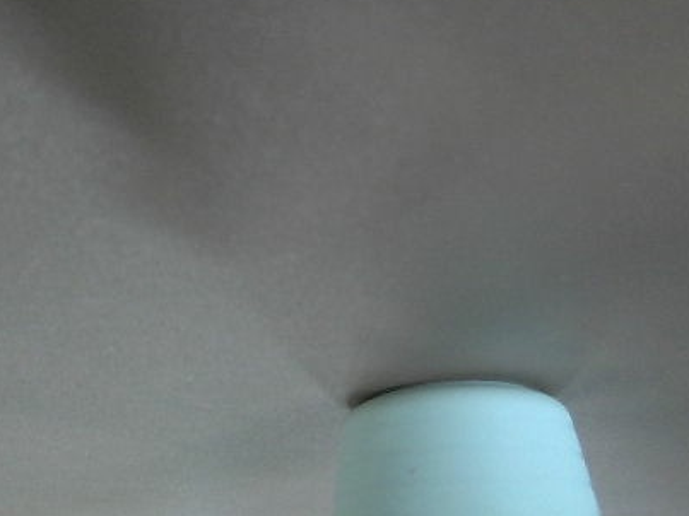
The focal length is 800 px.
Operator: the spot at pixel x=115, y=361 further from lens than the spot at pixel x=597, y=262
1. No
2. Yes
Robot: 2. Yes
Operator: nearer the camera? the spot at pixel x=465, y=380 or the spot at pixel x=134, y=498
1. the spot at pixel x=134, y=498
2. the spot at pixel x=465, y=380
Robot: 2. the spot at pixel x=465, y=380
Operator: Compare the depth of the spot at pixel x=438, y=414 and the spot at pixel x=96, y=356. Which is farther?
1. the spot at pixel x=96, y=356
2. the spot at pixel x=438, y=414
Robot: 2. the spot at pixel x=438, y=414
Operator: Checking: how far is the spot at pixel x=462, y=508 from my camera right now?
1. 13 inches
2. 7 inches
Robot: 2. 7 inches
